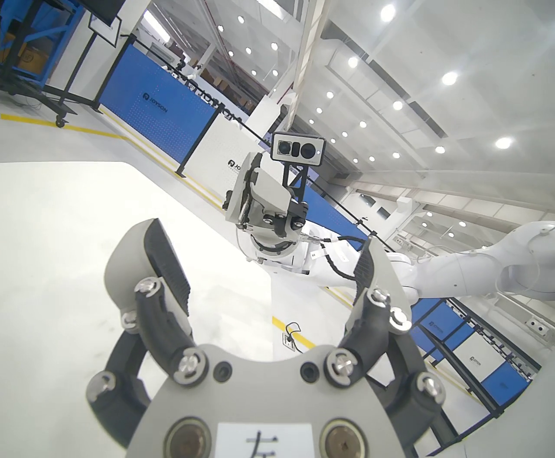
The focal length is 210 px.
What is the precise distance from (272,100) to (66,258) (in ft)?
19.97

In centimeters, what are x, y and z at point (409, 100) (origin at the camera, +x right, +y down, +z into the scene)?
(269.4, -248.2, 382.3)

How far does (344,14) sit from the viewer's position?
3.14 meters

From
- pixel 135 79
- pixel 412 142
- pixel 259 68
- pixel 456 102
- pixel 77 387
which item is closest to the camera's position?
pixel 77 387

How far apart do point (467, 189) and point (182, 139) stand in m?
5.72

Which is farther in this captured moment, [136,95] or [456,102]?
[456,102]

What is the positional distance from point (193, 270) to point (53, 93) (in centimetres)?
299.3

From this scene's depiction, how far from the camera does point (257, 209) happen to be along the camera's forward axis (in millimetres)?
198

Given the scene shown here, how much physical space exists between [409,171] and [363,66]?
10.211 feet

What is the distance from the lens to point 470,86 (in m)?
2.69

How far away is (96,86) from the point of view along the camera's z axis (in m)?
2.47

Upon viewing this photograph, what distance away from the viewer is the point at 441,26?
2336 millimetres

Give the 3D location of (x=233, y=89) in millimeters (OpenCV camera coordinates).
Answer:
(-1135, -4323, 6294)

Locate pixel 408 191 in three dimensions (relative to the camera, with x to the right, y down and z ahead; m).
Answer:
(3.915, -1.077, 5.735)

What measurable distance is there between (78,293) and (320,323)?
7.871ft

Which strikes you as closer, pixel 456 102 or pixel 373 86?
pixel 456 102

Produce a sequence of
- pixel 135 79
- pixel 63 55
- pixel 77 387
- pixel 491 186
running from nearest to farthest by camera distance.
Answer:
pixel 77 387 < pixel 63 55 < pixel 135 79 < pixel 491 186

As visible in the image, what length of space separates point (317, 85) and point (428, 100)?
277.9 centimetres

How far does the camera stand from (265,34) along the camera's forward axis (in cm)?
457.1

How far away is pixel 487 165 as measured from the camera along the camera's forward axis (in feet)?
11.52

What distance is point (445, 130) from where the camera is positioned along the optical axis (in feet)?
12.17

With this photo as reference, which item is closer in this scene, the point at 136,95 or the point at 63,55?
the point at 63,55

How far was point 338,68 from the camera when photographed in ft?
14.34
